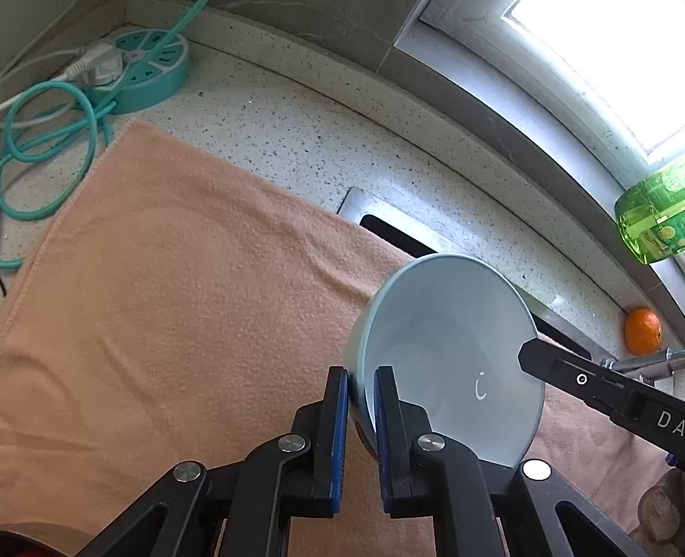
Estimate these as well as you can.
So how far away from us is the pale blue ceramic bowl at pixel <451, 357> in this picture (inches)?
6.5 inches

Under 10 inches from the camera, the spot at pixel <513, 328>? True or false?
True

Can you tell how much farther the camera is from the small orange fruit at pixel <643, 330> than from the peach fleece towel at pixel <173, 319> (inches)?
6.5 inches

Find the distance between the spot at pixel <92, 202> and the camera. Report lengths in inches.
7.0 inches

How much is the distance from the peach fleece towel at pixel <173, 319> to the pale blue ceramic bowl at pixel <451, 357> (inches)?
6.1 inches

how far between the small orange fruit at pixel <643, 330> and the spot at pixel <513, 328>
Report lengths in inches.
15.2 inches

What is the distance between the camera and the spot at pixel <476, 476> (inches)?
2.4 inches

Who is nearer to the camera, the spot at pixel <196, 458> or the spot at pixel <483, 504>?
The spot at pixel <483, 504>

